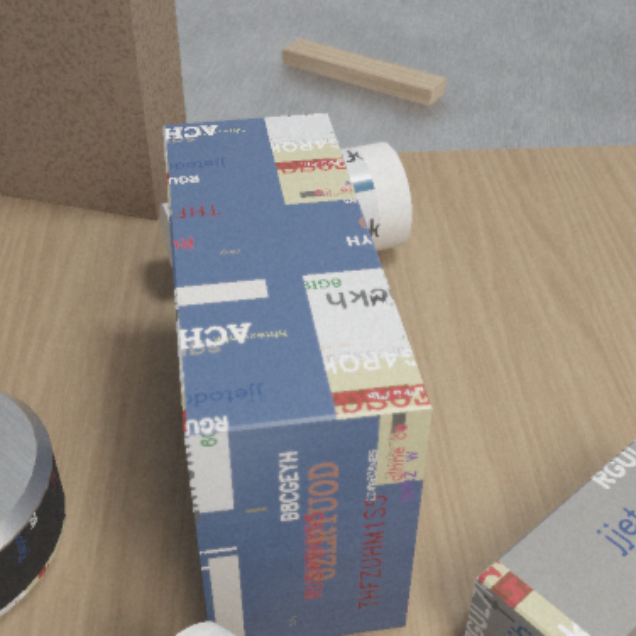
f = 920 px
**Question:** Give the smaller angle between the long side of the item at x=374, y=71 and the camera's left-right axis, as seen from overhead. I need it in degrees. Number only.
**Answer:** 33

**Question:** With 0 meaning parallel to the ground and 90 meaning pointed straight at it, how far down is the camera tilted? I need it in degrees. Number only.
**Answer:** 40

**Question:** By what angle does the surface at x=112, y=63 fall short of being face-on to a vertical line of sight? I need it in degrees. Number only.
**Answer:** 90

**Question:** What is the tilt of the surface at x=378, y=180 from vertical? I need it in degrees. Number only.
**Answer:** 53

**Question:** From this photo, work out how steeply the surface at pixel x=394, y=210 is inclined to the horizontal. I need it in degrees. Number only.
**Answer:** 72

